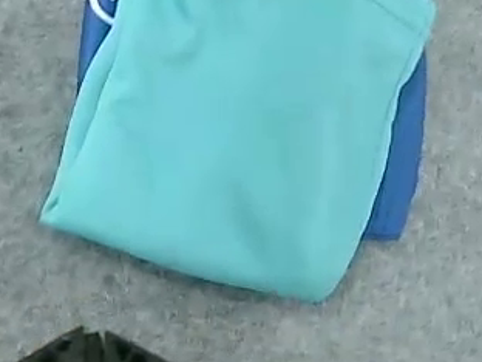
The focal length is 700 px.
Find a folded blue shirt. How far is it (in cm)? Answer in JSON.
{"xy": [402, 161], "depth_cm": 36.1}
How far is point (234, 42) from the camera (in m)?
0.307
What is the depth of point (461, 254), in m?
0.401
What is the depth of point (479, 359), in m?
0.400
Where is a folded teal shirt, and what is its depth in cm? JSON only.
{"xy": [255, 99], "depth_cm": 31.0}
